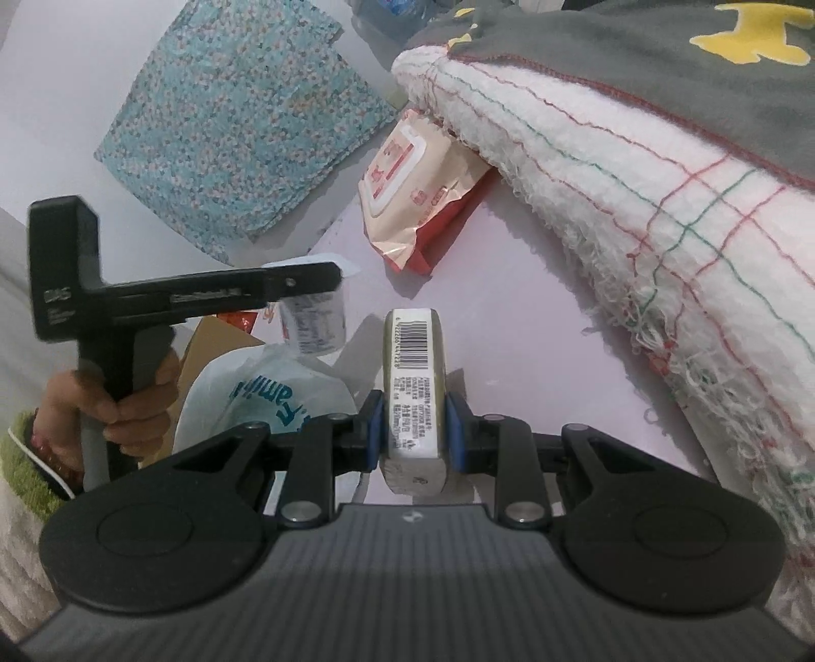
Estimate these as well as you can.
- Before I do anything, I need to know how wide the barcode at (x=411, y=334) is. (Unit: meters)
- 0.012 meters.
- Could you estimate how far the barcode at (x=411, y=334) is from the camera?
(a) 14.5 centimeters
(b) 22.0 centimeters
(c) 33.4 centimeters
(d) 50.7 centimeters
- a
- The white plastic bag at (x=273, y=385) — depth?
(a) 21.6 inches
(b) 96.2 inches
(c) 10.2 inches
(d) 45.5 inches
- c
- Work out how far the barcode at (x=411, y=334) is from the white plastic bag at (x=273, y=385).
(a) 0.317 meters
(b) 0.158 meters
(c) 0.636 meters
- b
